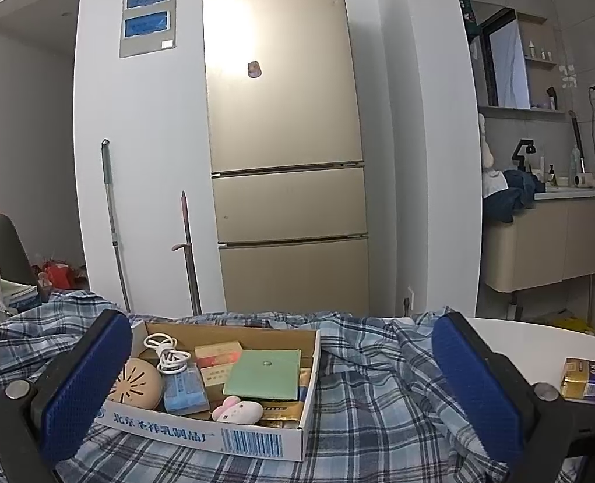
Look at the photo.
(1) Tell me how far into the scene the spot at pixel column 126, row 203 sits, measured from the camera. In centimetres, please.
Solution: 171.4 centimetres
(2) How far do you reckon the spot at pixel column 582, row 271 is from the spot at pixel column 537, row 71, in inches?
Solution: 44.6 inches
